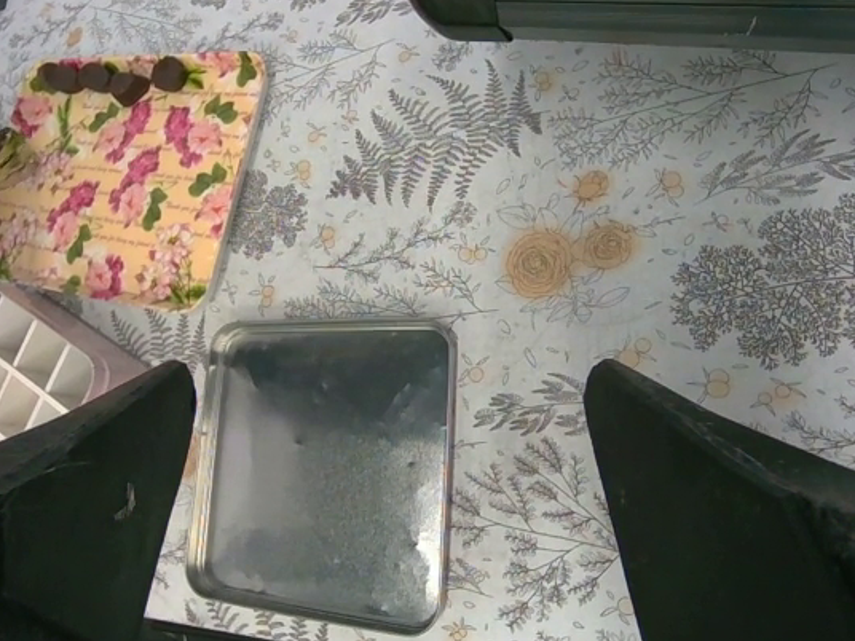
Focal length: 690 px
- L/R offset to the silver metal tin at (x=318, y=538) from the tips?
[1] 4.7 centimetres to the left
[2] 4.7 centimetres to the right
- 1
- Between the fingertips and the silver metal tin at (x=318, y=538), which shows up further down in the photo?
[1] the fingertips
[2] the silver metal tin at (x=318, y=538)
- 2
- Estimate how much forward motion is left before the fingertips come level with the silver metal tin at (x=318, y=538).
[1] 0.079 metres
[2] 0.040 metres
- 1
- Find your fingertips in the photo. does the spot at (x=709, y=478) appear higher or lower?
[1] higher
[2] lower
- 2
